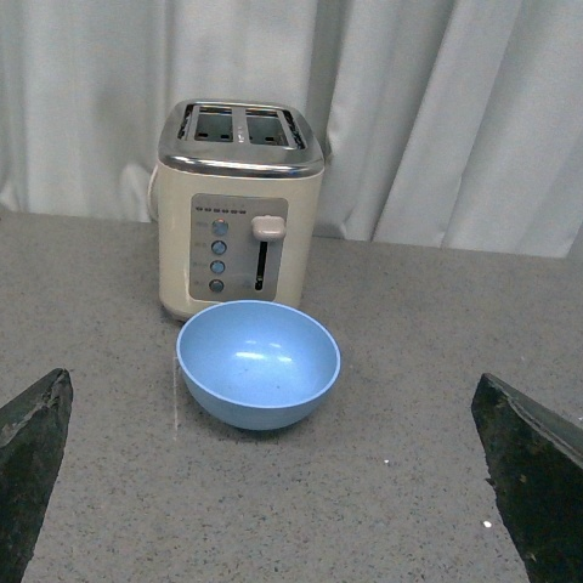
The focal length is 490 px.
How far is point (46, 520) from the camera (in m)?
0.324
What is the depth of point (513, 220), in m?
0.676
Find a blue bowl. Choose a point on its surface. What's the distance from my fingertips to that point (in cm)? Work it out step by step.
Where the fingertips would meet: at (272, 386), depth ≈ 10.2 cm
Blue bowl: at (260, 363), depth ≈ 46.0 cm
Ahead = object depth - fingertip depth = 46.0 - 10.2 = 35.8 cm
Right of the fingertips ≈ 2.5 cm
Down from the fingertips ≈ 4.3 cm
Straight-line distance = sqrt(ahead^2 + right^2 + down^2) = sqrt(35.8^2 + 2.5^2 + 4.3^2) = 36.1 cm
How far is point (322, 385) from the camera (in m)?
0.405
